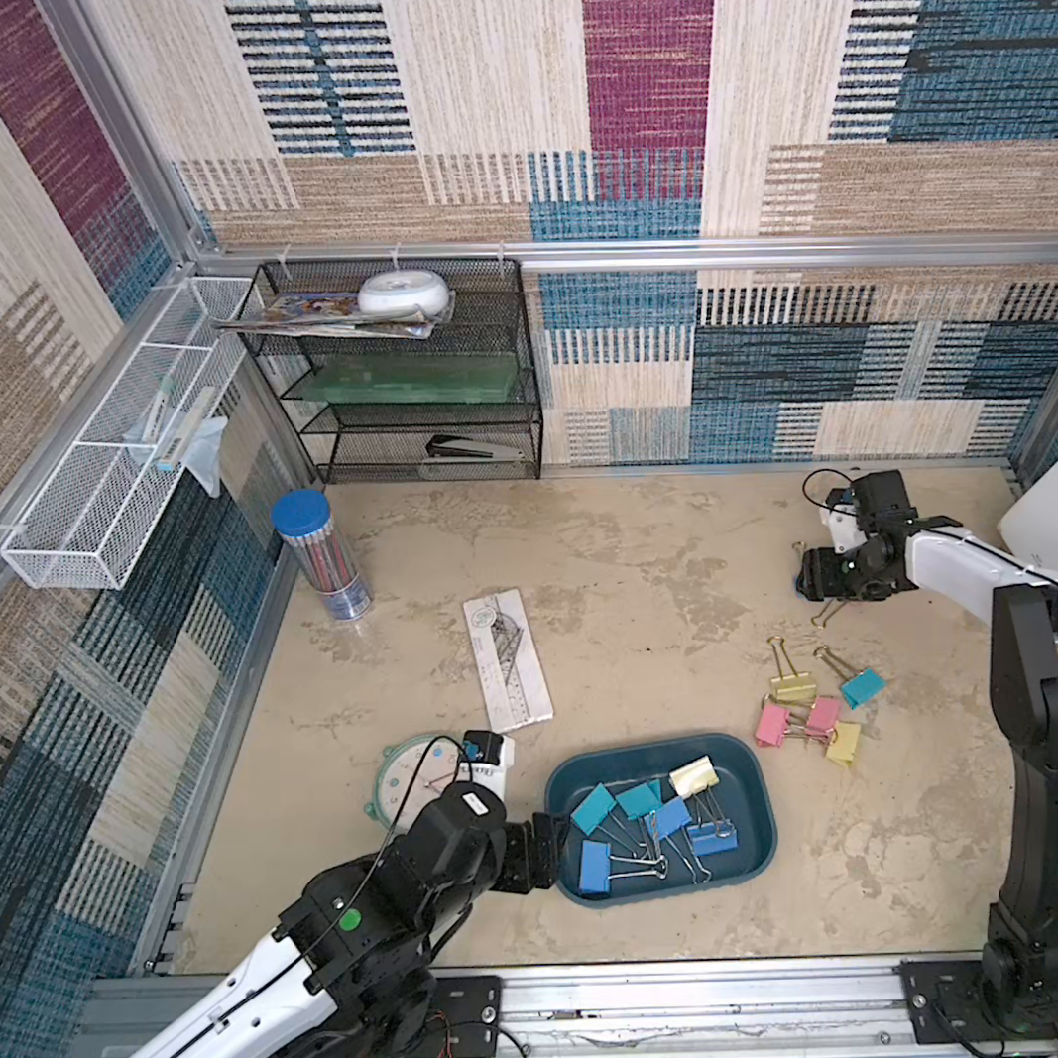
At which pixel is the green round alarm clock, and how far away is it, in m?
(409, 770), 0.891 m
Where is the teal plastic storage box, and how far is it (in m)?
(640, 818), 0.857 m
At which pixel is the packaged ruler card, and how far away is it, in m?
(517, 694), 0.972 m
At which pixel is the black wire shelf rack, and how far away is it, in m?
(393, 370), 1.059 m
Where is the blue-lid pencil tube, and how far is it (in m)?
(304, 519), 0.915 m
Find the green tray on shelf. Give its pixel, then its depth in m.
(470, 376), 1.079 m
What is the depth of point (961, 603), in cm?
69.6
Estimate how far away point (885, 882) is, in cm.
83.0
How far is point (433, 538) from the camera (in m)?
1.156
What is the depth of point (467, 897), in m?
0.645
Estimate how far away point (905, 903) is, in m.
0.819
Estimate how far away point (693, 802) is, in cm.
87.6
